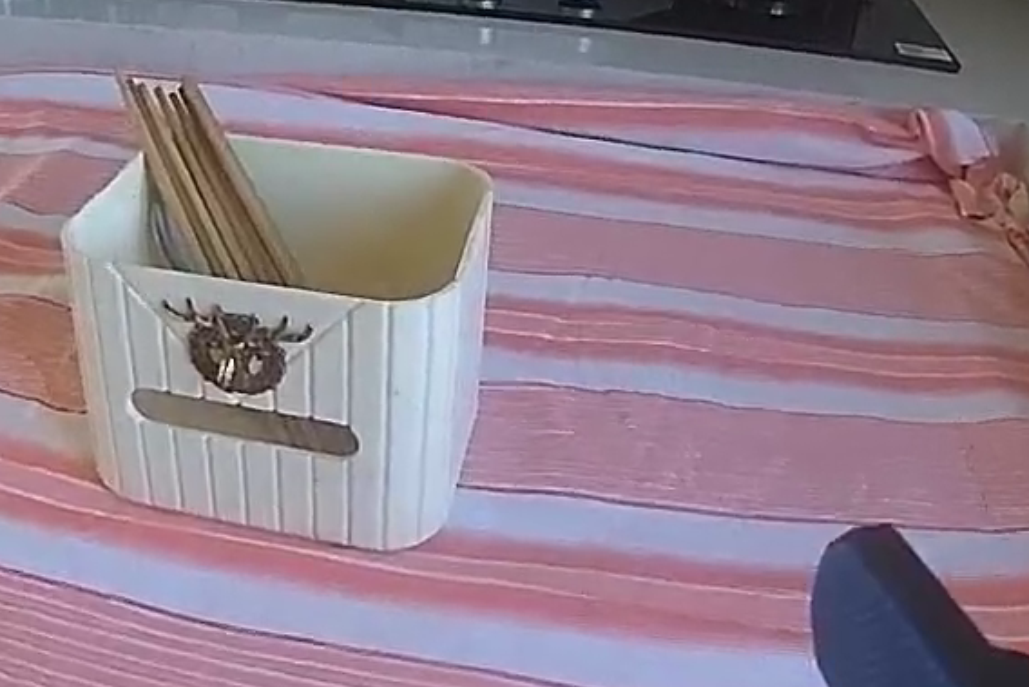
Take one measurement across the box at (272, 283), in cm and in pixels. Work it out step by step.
Actual size ≈ 17.9 cm
Edges: (248, 527), (287, 141)
Size in the image = √((287 − 248)² + (527 − 141)²) = 388 px
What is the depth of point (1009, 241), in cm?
67.3
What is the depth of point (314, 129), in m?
0.81
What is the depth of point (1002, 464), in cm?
46.8
